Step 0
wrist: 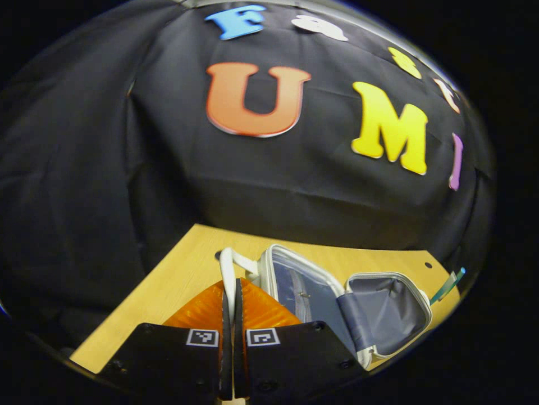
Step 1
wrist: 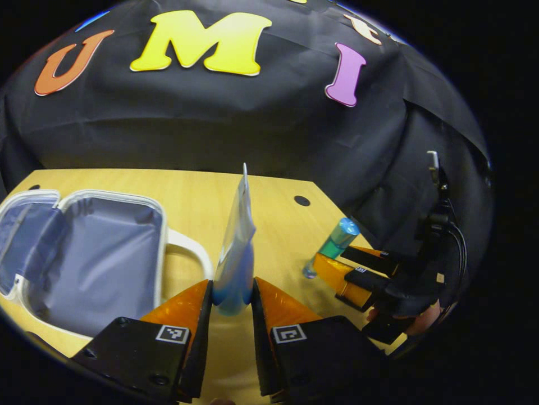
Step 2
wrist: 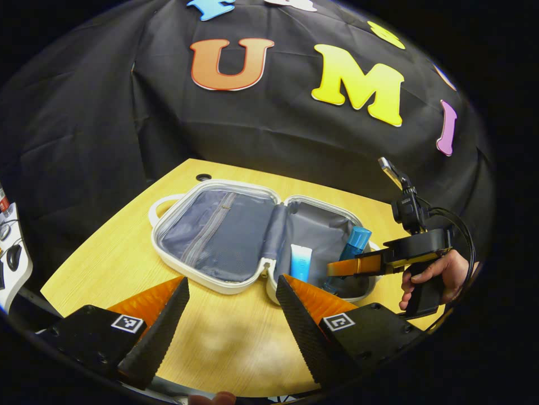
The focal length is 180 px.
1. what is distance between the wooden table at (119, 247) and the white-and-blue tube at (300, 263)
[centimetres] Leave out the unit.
36
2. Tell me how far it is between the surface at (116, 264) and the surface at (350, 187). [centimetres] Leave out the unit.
74
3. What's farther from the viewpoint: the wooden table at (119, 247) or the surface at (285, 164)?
surface at (285, 164)
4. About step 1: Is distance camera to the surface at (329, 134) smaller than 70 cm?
Yes
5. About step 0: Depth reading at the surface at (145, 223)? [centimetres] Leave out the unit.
46
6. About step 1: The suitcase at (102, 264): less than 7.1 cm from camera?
No
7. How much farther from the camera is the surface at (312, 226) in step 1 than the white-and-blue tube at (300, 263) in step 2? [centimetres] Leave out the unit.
10
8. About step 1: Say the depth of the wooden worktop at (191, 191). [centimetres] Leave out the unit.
40
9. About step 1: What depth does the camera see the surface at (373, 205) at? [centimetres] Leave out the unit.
69
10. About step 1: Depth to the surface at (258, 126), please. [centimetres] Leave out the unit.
45
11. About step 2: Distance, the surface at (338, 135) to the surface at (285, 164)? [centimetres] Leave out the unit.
22
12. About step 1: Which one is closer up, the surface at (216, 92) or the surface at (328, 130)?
surface at (216, 92)
